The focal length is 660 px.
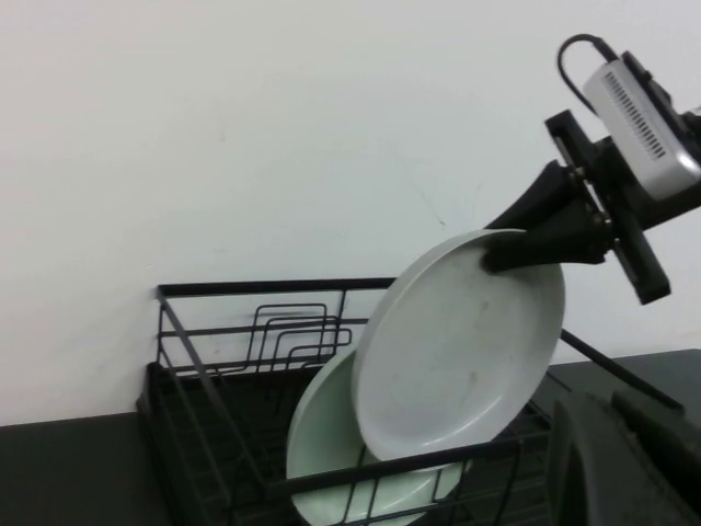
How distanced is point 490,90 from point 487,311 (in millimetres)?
309

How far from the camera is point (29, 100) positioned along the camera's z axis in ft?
1.74

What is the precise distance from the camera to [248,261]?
2.220 feet

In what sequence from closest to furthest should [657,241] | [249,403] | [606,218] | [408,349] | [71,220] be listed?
[606,218] < [408,349] < [71,220] < [249,403] < [657,241]

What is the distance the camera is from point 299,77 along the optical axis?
2.012 ft

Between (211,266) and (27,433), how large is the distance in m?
0.23

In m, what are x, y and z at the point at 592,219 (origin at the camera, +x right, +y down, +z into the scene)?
(0.150, -0.032, 0.404)

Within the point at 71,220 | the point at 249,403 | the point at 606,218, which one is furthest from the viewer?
the point at 249,403

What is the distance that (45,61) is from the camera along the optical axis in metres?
0.52

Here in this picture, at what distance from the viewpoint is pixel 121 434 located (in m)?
0.64

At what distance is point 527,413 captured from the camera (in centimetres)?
78.9

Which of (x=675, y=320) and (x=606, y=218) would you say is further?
(x=675, y=320)

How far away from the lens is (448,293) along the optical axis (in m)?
0.47

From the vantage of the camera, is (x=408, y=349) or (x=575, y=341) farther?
(x=575, y=341)

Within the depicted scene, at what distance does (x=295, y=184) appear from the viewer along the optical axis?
2.168 ft

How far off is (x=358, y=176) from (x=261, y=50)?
0.16 metres

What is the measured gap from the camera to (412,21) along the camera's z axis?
2.088 feet

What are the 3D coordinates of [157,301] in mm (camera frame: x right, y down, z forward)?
(-186, 30, 654)

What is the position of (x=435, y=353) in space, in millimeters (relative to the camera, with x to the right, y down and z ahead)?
(68, 62, 498)

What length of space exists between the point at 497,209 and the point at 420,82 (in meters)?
0.20

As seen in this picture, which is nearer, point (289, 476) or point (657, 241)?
point (289, 476)

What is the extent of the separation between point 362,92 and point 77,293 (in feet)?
1.08

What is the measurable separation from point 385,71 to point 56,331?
0.40 meters
